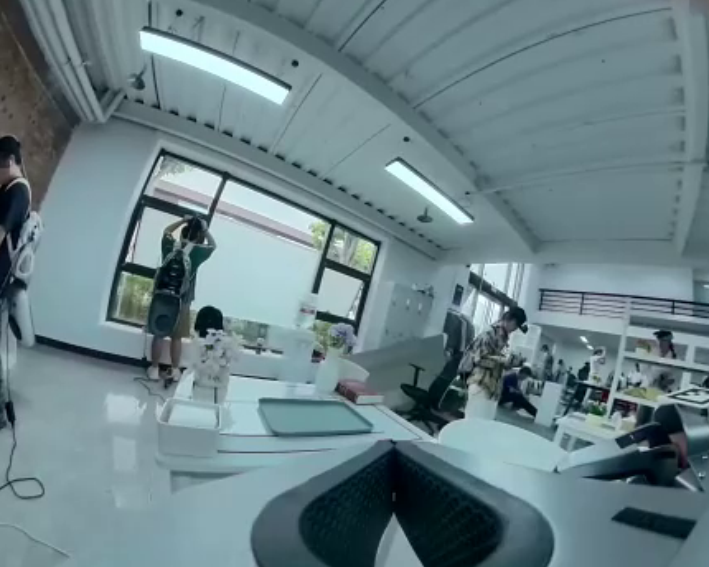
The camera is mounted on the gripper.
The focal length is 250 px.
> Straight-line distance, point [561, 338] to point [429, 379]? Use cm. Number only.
392
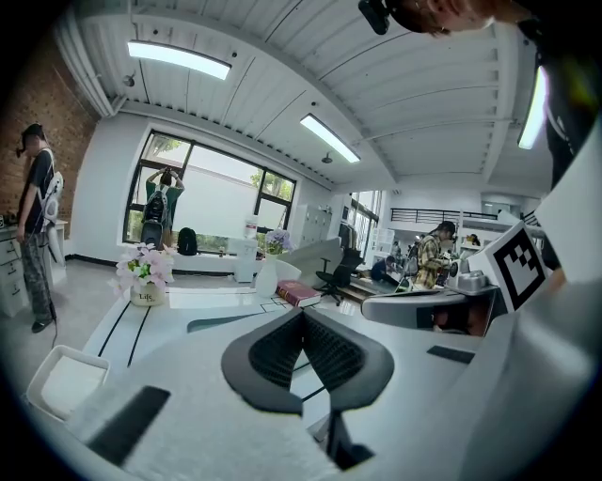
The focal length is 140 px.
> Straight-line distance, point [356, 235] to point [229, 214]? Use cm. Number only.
386
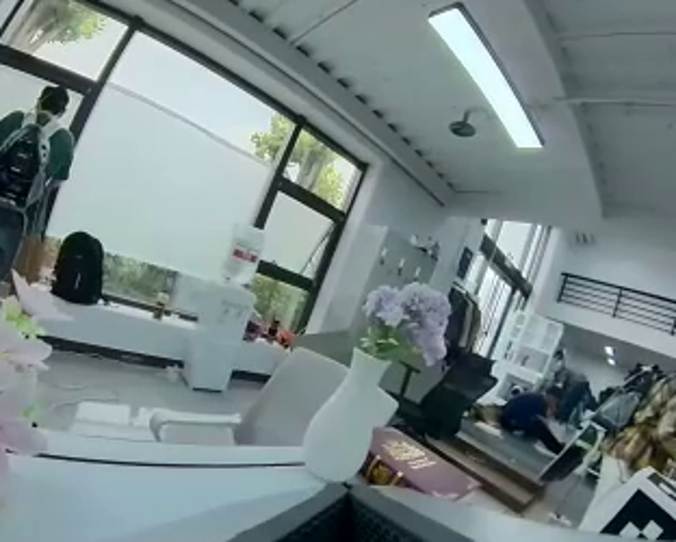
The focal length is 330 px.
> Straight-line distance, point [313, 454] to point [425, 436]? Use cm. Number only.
241
